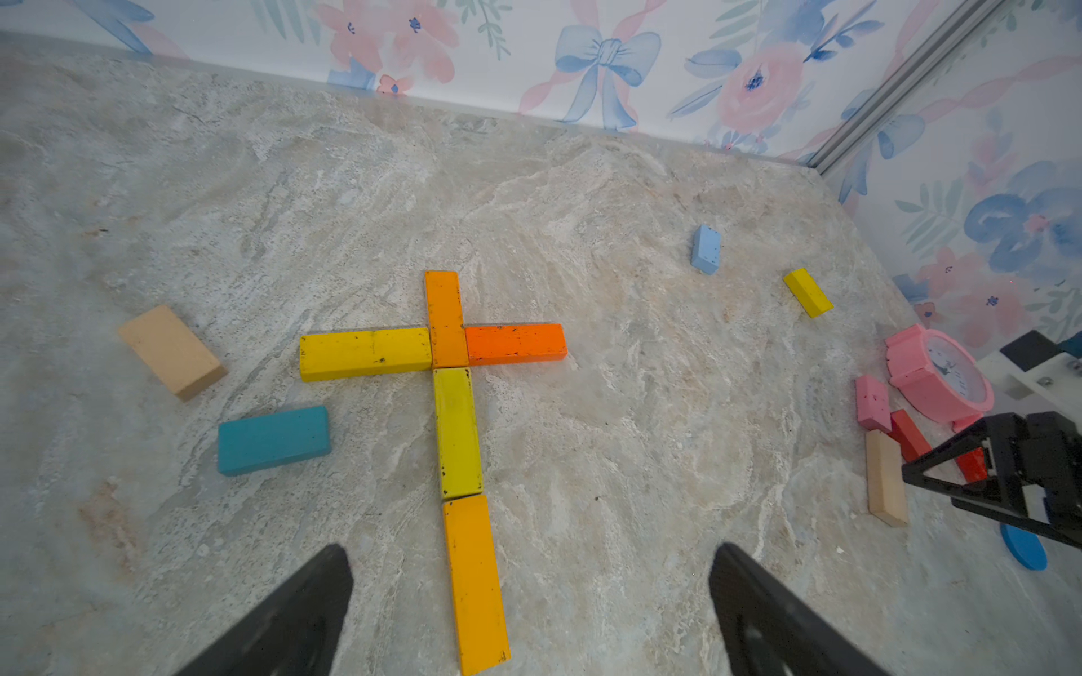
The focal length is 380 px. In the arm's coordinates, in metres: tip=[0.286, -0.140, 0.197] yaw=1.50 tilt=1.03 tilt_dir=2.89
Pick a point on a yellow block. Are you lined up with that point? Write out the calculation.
Yellow block: pixel (364, 352)
Where the gripper would land if it went straight down: (454, 574)
Offset right in the picture ≈ -0.080 m
Offset up in the picture ≈ 0.132 m
Picture right, in the arm's axes = (cos(yaw), sin(yaw)) = (cos(1.50), sin(1.50)) = (0.071, 0.997)
Picture up, in the arm's axes = (-sin(yaw), cos(yaw)) = (-0.997, 0.071)
Move = offset right × picture right + offset up × picture up = -0.080 × (0.071, 0.997) + 0.132 × (-0.997, 0.071) = (-0.137, -0.070) m
Goal = tip + move = (0.286, -0.140) + (-0.137, -0.070) = (0.149, -0.210) m
Length of the move = √((-0.137)² + (-0.070)²) = 0.154 m
Lined up (within 0.02 m)? 0.154 ≥ 0.02, so no
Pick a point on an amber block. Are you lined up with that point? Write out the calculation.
Amber block: pixel (475, 582)
Where the gripper would land if it went straight down: (454, 574)
Offset right in the picture ≈ 0.013 m
Offset up in the picture ≈ -0.004 m
Picture right, in the arm's axes = (cos(yaw), sin(yaw)) = (cos(1.50), sin(1.50)) = (0.071, 0.997)
Picture up, in the arm's axes = (-sin(yaw), cos(yaw)) = (-0.997, 0.071)
Move = offset right × picture right + offset up × picture up = 0.013 × (0.071, 0.997) + (-0.004) × (-0.997, 0.071) = (0.005, 0.013) m
Goal = tip + move = (0.286, -0.140) + (0.005, 0.013) = (0.291, -0.127) m
Length of the move = √(0.005² + 0.013²) = 0.014 m
Lined up (within 0.02 m)? 0.014 < 0.02, so yes
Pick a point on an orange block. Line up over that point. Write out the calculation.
Orange block: pixel (445, 320)
Where the gripper would land if it went straight down: (454, 574)
Offset right in the picture ≈ -0.026 m
Offset up in the picture ≈ 0.169 m
Picture right, in the arm's axes = (cos(yaw), sin(yaw)) = (cos(1.50), sin(1.50)) = (0.071, 0.997)
Picture up, in the arm's axes = (-sin(yaw), cos(yaw)) = (-0.997, 0.071)
Move = offset right × picture right + offset up × picture up = -0.026 × (0.071, 0.997) + 0.169 × (-0.997, 0.071) = (-0.170, -0.014) m
Goal = tip + move = (0.286, -0.140) + (-0.170, -0.014) = (0.116, -0.154) m
Length of the move = √((-0.170)² + (-0.014)²) = 0.171 m
Lined up already (within 0.02 m)? 0.171 ≥ 0.02, so no
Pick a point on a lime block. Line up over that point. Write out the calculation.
Lime block: pixel (457, 433)
Where the gripper would land if it went straight down: (454, 574)
Offset right in the picture ≈ -0.007 m
Offset up in the picture ≈ 0.082 m
Picture right, in the arm's axes = (cos(yaw), sin(yaw)) = (cos(1.50), sin(1.50)) = (0.071, 0.997)
Picture up, in the arm's axes = (-sin(yaw), cos(yaw)) = (-0.997, 0.071)
Move = offset right × picture right + offset up × picture up = -0.007 × (0.071, 0.997) + 0.082 × (-0.997, 0.071) = (-0.082, -0.001) m
Goal = tip + move = (0.286, -0.140) + (-0.082, -0.001) = (0.204, -0.141) m
Length of the move = √((-0.082)² + (-0.001)²) = 0.082 m
Lined up already (within 0.02 m)? 0.082 ≥ 0.02, so no
